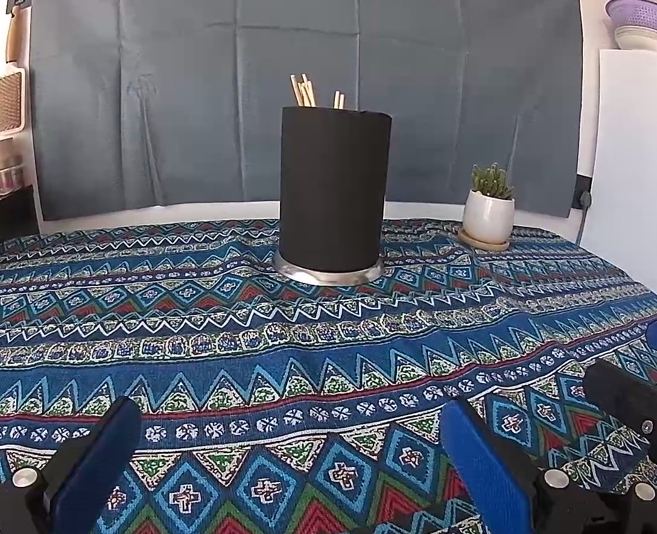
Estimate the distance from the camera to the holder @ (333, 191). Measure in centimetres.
32.6

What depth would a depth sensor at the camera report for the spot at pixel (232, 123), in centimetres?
56.8

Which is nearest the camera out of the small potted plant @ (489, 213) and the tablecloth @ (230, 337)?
tablecloth

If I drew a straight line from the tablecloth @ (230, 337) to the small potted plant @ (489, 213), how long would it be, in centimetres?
40.2

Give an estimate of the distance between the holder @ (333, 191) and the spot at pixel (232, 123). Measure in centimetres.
33.6

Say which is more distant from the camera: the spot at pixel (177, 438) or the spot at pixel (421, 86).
spot at pixel (421, 86)

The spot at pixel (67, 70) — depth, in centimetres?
45.1

